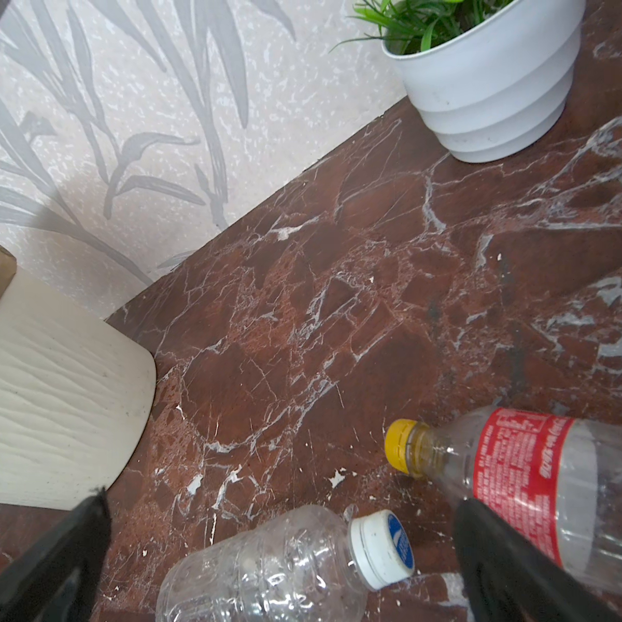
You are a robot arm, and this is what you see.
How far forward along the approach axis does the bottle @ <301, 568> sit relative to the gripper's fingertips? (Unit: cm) 4.9 cm ahead.
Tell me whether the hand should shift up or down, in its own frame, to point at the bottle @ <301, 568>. In the end effector's frame, pointing straight at the bottle @ <301, 568> requires the gripper to move down.
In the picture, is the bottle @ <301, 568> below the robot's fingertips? Yes.
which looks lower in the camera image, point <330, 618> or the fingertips Point <330, 618> is lower in the camera image.
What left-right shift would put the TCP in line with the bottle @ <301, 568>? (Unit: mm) For the bottle @ <301, 568>: 15 mm to the right.
